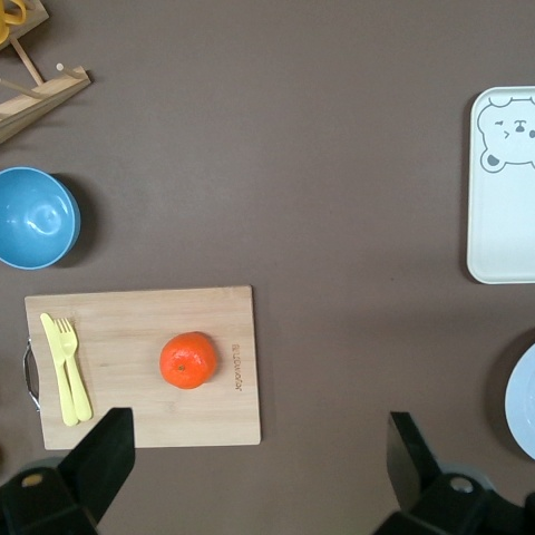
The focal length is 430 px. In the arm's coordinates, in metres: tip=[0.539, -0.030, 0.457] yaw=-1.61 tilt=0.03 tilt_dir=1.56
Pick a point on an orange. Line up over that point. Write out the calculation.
Orange: at (188, 360)
Going straight down, the gripper lands at: (290, 287)
Error right in the image ≈ -0.135 m
Error up in the image ≈ -0.086 m
Image right, in the arm's axes = (cos(yaw), sin(yaw)) = (cos(-1.61), sin(-1.61)) = (-0.039, -0.999)
Image up, in the arm's axes = (-sin(yaw), cos(yaw)) = (0.999, -0.039)
Move = error right × image right + error up × image up = -0.135 × (-0.039, -0.999) + (-0.086) × (0.999, -0.039) = (-0.081, 0.138) m
New position = tip + move = (0.539, -0.030) + (-0.081, 0.138) = (0.458, 0.108) m
Length of the move = √((-0.081)² + 0.138²) = 0.160 m
Lined up already (within 0.02 m)? 0.160 ≥ 0.02, so no
